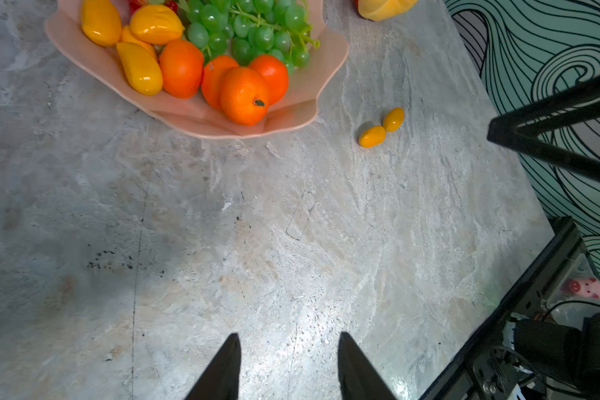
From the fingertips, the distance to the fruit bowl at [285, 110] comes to 19.6 cm.
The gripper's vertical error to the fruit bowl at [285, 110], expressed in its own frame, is 6.9 cm up.
